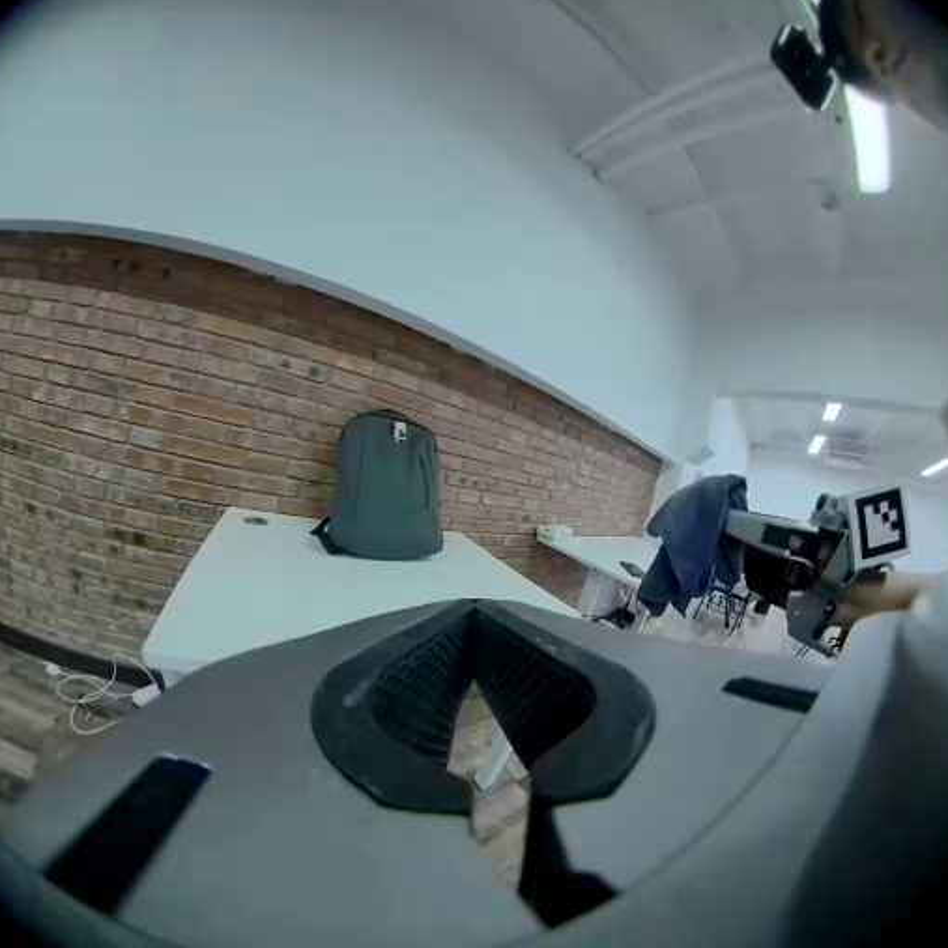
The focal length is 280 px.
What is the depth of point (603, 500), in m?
1.635
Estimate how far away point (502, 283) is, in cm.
87.5
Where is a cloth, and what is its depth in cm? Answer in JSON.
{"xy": [692, 533], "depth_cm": 23.9}
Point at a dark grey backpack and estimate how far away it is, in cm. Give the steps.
Location: (387, 487)
Opposite edges: (333, 485), (438, 485)
Apparent size = 438 - 333 = 105 px
True size ~ 27.2 cm
Distance = focal length * true size / apparent size = 280 * 27.2 / 105 = 72.5 cm
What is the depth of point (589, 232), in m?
1.074
